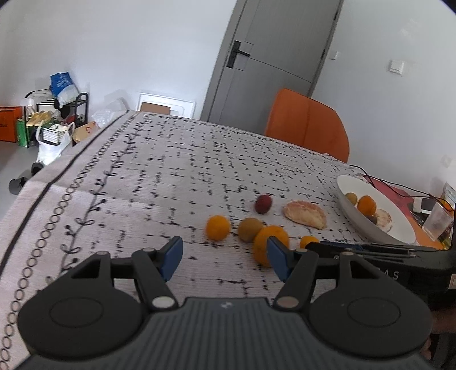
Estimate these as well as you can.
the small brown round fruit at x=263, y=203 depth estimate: 0.262 metres
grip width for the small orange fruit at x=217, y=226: 0.023 metres
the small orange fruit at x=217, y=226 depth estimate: 0.201 metres
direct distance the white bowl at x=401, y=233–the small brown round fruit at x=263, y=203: 0.314 metres
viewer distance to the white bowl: 0.309 metres
